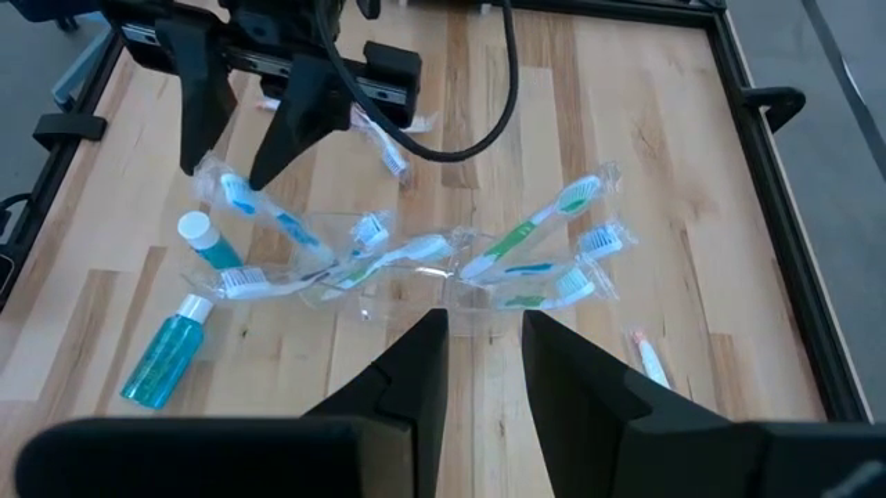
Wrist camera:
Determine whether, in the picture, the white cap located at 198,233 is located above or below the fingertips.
The white cap located at 198,233 appears above the fingertips in the picture.

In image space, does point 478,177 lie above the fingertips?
Yes.

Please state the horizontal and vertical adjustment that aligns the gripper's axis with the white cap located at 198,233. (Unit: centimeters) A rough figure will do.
The in-plane displacement from the gripper axis to the white cap located at 198,233 amounts to 19cm left and 5cm down.

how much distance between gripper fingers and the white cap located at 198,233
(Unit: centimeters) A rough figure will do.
The fingertips are 28cm from the white cap located at 198,233.

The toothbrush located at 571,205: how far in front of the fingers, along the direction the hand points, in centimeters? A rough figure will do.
17cm.

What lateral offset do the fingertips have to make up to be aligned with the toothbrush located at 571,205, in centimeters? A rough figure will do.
About 7cm right, I think.

